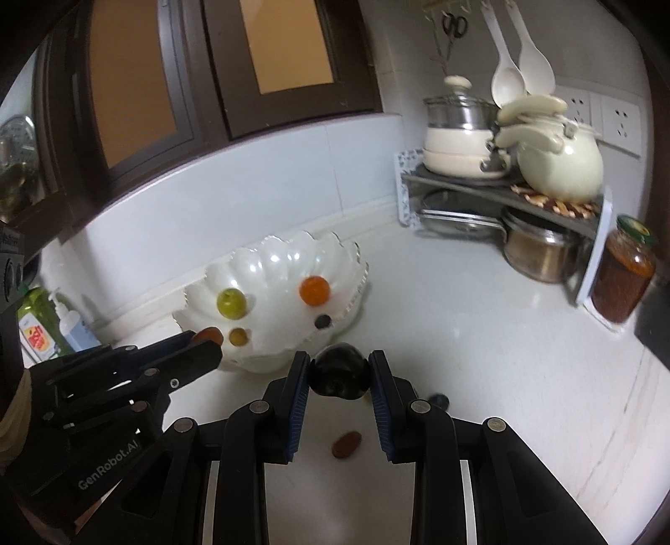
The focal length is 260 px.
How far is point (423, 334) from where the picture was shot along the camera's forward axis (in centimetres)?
30.7

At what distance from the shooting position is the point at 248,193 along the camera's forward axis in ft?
1.413

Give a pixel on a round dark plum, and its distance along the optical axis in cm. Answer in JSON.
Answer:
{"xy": [339, 375], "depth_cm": 10.6}

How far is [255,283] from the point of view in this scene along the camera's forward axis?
1.446 ft

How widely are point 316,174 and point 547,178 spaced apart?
0.408 metres

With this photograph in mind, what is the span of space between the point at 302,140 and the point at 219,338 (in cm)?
41.3

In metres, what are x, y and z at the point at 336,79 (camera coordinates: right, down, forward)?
(-0.007, -0.466, 0.438)

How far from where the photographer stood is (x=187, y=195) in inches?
14.90

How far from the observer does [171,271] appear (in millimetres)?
428

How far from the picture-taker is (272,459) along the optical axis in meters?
0.066

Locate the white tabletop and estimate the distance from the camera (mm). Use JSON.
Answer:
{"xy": [482, 336], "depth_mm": 282}

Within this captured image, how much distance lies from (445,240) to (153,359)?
1.658 ft

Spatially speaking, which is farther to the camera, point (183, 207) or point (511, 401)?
point (183, 207)

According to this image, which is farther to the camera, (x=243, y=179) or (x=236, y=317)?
(x=243, y=179)

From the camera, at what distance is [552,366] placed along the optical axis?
0.216 metres

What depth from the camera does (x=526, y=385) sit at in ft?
0.695

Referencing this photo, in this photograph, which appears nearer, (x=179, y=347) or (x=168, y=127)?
(x=179, y=347)

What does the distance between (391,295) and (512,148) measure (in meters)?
0.334

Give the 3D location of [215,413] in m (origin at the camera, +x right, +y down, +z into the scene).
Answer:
(-0.147, 0.149, 0.256)
